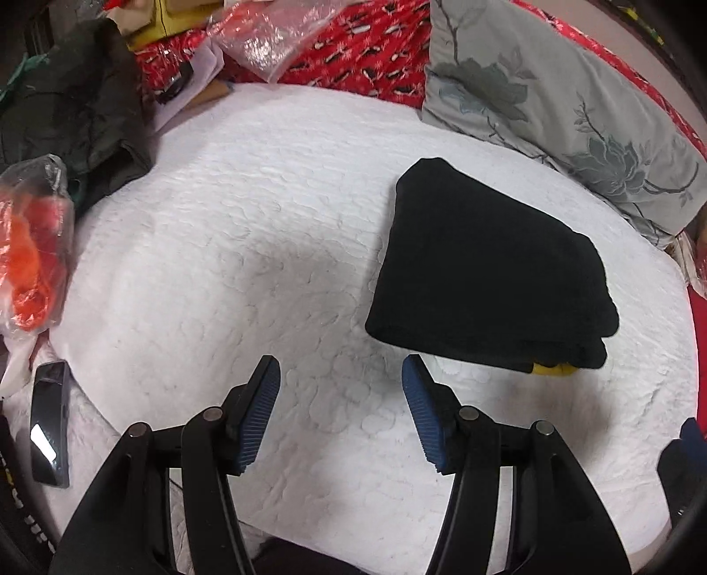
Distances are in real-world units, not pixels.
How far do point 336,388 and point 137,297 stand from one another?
0.600 feet

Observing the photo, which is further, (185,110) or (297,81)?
(297,81)

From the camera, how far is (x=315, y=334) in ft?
0.572

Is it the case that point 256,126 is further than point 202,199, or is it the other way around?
point 256,126

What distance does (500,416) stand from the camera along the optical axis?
14.6cm

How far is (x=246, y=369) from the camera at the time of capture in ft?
0.531

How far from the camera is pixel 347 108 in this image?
0.357m

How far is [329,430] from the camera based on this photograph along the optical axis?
146mm

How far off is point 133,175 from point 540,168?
59.9 cm

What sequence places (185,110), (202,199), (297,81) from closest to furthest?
(202,199) → (185,110) → (297,81)

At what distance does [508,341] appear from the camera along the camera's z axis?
0.485ft

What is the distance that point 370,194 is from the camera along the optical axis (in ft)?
0.791

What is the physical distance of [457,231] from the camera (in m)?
0.185

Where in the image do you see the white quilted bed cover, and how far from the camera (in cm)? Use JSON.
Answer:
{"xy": [247, 248], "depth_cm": 20.7}

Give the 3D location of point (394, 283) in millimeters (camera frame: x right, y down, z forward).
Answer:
(31, -4, 166)

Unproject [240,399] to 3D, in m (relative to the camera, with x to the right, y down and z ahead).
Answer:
(-0.035, 0.037, 0.082)

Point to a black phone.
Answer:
[49,424]

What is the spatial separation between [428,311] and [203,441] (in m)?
0.135

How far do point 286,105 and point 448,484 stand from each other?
510 mm
